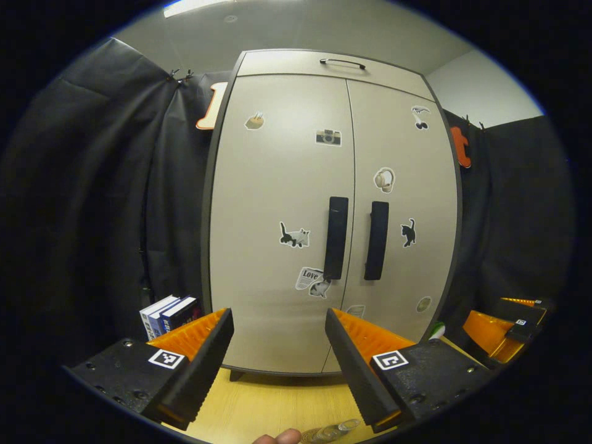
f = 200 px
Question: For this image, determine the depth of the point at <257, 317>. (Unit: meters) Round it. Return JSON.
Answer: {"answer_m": 0.32}

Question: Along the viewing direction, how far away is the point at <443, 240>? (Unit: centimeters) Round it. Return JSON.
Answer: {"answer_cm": 32}

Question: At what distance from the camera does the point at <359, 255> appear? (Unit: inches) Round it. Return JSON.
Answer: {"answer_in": 13}

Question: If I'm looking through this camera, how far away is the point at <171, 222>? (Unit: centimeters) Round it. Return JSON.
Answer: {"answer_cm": 63}

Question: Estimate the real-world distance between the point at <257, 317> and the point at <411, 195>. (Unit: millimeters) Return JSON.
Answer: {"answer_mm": 383}

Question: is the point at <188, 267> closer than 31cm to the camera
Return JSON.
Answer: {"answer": false}

